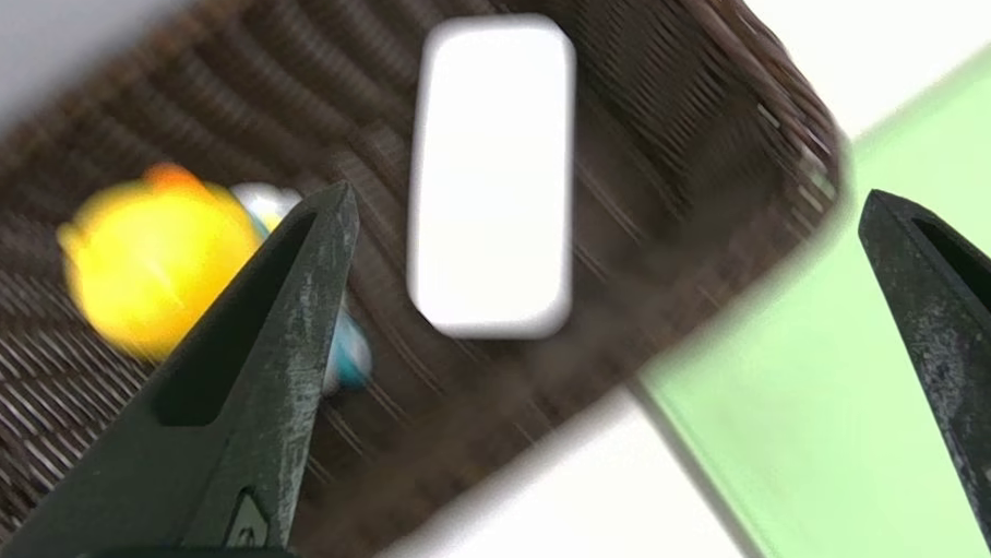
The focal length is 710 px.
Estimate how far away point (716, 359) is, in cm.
29.5
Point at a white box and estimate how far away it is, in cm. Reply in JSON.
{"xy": [491, 176], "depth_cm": 28.0}
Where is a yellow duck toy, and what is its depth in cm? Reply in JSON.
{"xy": [152, 258], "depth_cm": 20.3}
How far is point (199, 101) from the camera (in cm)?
27.5
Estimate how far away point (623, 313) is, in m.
0.223
